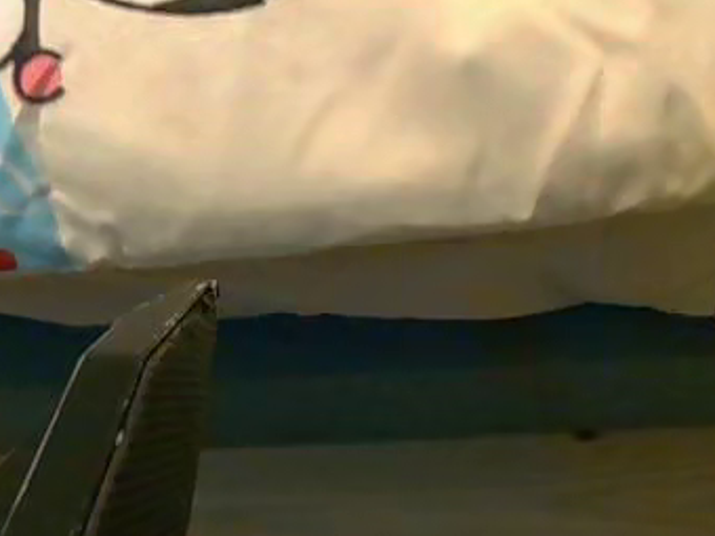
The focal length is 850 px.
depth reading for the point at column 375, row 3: 0.170 metres
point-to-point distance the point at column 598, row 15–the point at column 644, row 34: 0.010 metres
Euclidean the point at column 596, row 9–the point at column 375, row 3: 0.044 metres
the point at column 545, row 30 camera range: 0.166 metres
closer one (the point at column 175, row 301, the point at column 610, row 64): the point at column 175, row 301
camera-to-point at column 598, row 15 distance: 0.165 metres
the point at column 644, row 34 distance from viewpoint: 0.164 metres
